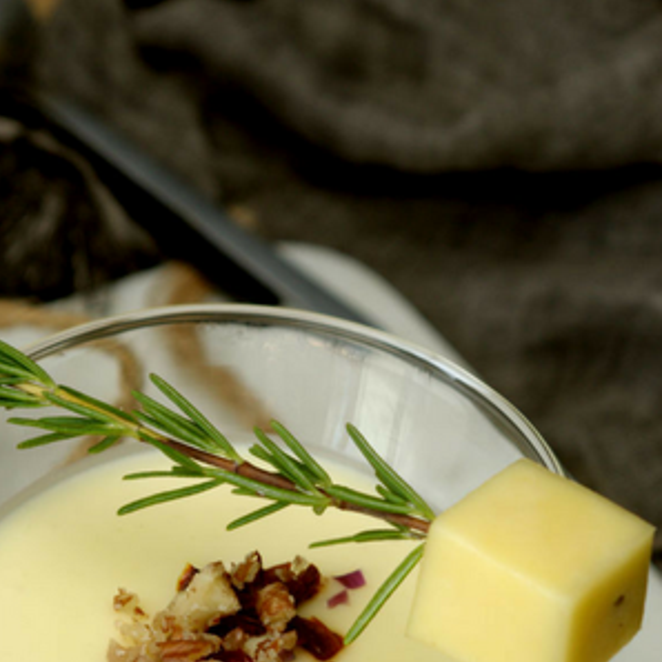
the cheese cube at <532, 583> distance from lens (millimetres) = 279
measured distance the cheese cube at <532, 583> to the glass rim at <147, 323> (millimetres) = 81
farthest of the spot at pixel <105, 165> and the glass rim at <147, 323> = spot at pixel <105, 165>
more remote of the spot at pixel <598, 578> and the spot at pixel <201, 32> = spot at pixel <201, 32>
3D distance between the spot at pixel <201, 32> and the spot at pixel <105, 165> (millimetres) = 48
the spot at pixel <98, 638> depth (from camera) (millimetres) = 315
